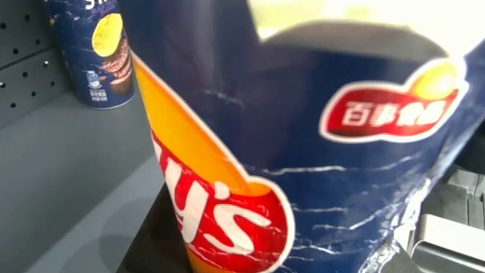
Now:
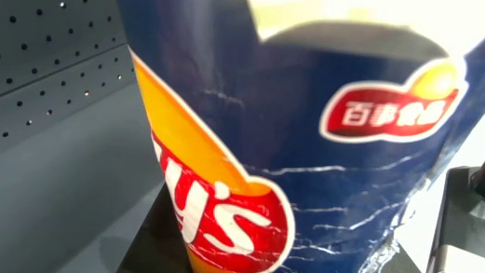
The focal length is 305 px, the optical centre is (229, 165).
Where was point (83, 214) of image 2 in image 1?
[54, 207]
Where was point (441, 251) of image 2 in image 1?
[421, 220]
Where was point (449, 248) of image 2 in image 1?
[428, 217]
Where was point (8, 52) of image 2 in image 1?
out of view
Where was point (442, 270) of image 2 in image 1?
[422, 239]
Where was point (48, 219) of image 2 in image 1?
[17, 214]
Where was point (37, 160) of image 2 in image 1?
[3, 156]
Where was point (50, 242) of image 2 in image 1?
[20, 238]
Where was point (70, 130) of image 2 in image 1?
[37, 123]
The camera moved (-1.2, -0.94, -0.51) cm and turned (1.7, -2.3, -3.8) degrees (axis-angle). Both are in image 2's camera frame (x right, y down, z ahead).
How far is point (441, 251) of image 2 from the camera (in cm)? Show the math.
Same point in image 1: (421, 220)
Lens distortion: small
Without the rotation = (421, 220) rotated by (-1.7, 2.3, 3.8) degrees = (435, 244)
Parallax in y = 244 − 251 = -7 px, too small to triangulate
Estimated depth ≈ 40.4 cm
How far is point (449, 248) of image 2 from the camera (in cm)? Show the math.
Same point in image 1: (428, 217)
Lens distortion: small
Without the rotation = (428, 217) rotated by (-1.7, 2.3, 3.8) degrees = (443, 242)
Parallax in x = 443 − 449 = -6 px, too small to triangulate
Estimated depth ≈ 40.1 cm
